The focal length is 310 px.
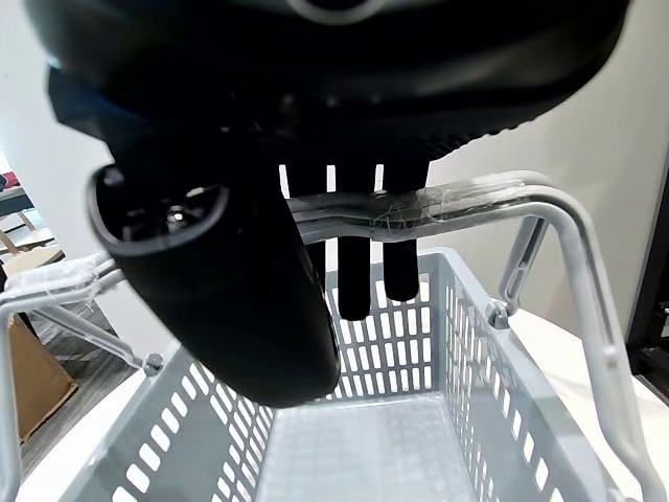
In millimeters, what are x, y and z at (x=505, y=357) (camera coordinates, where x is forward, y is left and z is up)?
(186, -101, -56)

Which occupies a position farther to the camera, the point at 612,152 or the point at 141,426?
the point at 612,152

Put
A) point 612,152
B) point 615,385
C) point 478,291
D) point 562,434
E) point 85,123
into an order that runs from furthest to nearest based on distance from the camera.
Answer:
point 612,152, point 478,291, point 562,434, point 615,385, point 85,123

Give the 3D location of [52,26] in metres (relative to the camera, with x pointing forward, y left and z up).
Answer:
(0.043, 0.039, 0.032)

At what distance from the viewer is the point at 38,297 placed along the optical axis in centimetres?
14.2

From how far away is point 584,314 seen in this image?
0.101 m

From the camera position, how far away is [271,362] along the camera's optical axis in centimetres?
6.7

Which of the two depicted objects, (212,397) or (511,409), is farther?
(212,397)

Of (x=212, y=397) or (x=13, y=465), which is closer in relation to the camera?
(x=13, y=465)

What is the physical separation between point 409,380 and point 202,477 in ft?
0.801

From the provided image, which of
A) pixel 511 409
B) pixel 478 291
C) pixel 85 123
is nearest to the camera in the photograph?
pixel 85 123

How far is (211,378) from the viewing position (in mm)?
301

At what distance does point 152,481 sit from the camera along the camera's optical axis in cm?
20.4

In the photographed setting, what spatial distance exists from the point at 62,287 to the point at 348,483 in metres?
0.320

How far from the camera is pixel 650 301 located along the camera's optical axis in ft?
2.207

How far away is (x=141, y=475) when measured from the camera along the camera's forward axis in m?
0.199

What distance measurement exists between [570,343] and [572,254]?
0.402m

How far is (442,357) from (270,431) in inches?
9.04

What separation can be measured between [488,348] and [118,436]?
0.241 metres

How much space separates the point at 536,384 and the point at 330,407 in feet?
0.985

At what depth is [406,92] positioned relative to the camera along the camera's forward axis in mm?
51

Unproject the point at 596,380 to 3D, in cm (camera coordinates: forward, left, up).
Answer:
(10.6, -8.8, -4.0)

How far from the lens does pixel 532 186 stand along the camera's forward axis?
3.82 inches
